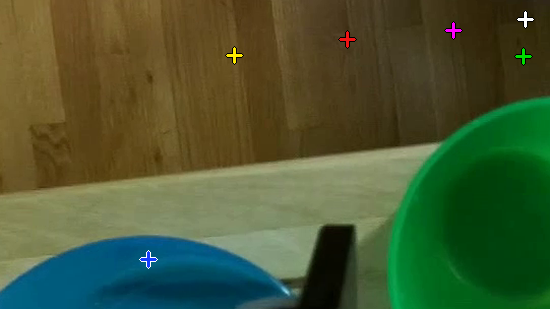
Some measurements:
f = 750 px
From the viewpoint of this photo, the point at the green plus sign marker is 43 in away.
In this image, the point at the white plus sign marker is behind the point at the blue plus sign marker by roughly 33 in.
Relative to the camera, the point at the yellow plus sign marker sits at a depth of 46 in.
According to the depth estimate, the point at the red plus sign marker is 45 in from the camera.
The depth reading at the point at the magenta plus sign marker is 43 in.
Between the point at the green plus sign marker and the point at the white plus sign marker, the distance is 2 in.
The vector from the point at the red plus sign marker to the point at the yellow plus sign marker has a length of 7 in.
